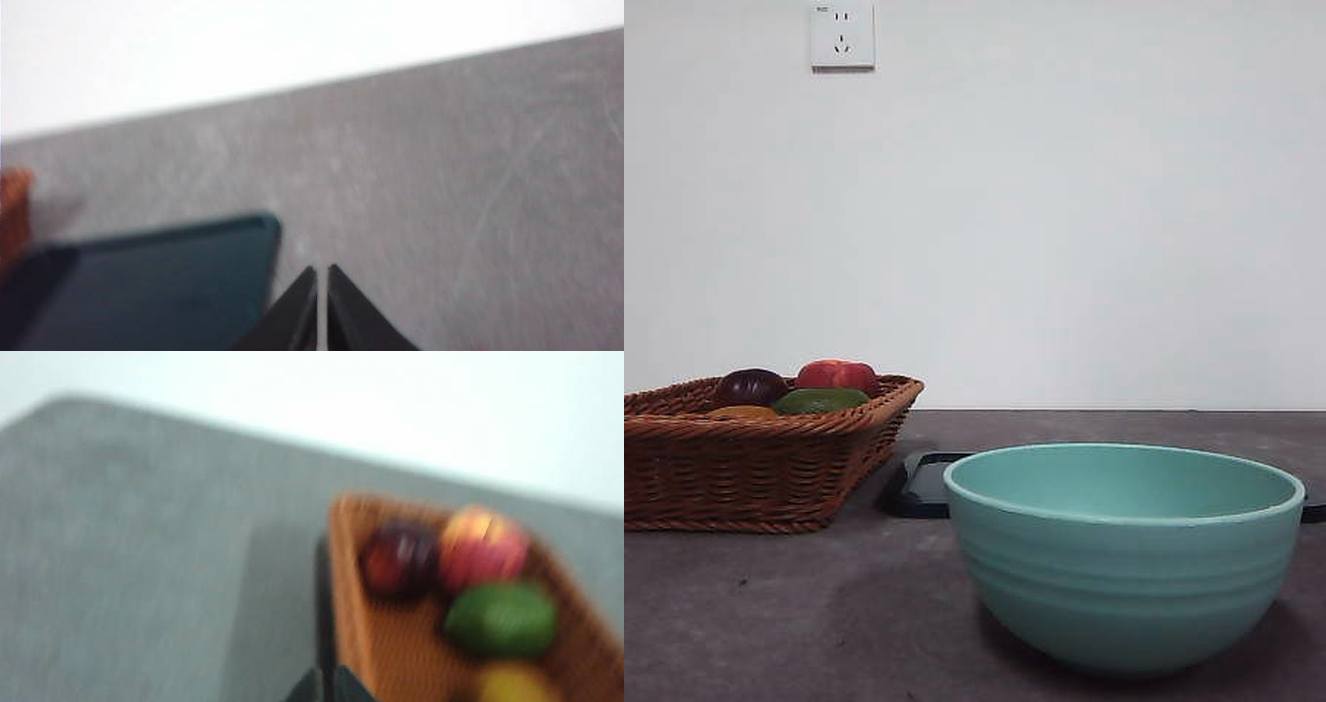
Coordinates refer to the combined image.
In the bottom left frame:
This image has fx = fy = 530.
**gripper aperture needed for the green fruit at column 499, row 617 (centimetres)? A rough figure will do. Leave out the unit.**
5

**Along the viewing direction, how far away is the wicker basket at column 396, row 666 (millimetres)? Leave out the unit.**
363

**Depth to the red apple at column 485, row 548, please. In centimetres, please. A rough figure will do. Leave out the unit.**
40

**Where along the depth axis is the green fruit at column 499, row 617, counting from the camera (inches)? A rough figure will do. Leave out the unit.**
14

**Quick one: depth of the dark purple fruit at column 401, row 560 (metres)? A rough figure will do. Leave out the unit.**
0.39

